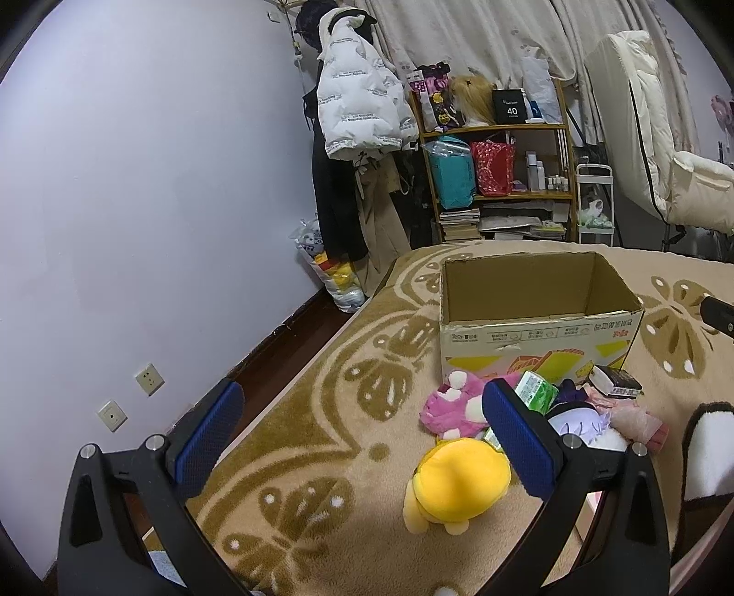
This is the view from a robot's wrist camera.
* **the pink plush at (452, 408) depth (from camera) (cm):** 25.1
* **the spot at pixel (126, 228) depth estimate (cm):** 65.2
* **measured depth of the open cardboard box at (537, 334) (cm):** 23.9
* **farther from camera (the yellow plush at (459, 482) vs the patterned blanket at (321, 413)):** patterned blanket
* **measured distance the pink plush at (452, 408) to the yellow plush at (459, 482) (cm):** 8.3
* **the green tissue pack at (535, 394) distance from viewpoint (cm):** 20.0
